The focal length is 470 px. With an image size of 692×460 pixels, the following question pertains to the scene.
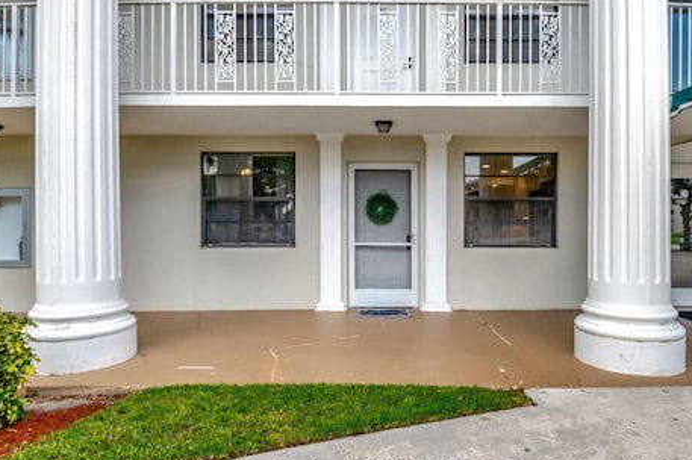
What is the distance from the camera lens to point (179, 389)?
4.19 m

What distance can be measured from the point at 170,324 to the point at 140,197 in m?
2.28

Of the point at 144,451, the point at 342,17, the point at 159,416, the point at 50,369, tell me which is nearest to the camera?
the point at 144,451

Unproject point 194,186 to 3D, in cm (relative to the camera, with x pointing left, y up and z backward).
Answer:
(242, 70, -784)

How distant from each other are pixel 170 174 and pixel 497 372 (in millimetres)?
5906

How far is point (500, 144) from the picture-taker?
25.1 feet

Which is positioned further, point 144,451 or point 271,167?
point 271,167

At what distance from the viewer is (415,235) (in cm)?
770

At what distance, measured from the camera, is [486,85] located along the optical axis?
6.62 meters

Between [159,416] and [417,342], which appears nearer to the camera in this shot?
[159,416]

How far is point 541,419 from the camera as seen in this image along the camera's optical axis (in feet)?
11.2

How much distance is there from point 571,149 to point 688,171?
1.96 meters

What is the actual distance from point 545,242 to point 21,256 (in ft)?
28.1

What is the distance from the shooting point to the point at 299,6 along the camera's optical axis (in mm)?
7401

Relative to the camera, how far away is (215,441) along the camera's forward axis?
3.17 m

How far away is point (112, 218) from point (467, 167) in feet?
17.1

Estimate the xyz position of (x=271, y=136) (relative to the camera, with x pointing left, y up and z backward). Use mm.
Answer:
(1182, 1514, -7800)

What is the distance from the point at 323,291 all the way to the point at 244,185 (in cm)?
219

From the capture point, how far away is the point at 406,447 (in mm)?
3088

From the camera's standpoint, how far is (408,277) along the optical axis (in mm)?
7790

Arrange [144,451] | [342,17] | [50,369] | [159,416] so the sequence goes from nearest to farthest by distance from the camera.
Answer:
[144,451] < [159,416] < [50,369] < [342,17]

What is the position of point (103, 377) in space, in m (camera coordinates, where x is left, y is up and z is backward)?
(2.28, -1.40, -4.66)
